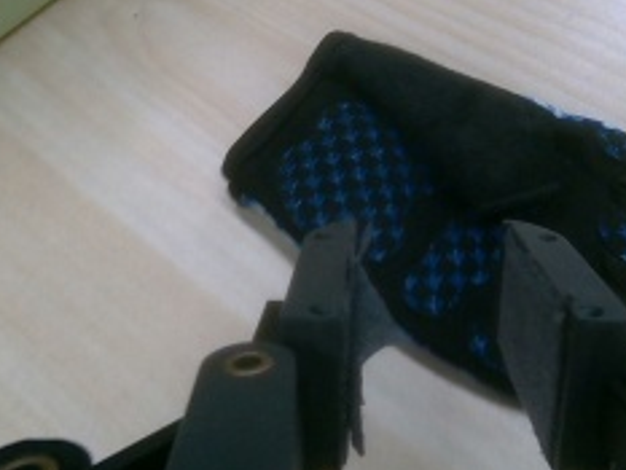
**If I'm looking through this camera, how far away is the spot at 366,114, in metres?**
roughly 0.177 m

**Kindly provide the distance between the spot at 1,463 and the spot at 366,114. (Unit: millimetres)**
roughly 138 mm

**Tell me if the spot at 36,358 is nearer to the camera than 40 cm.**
yes

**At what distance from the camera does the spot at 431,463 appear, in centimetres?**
roughly 14.2 cm

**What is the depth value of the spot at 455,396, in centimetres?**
roughly 14.9 cm

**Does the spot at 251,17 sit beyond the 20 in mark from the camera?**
no

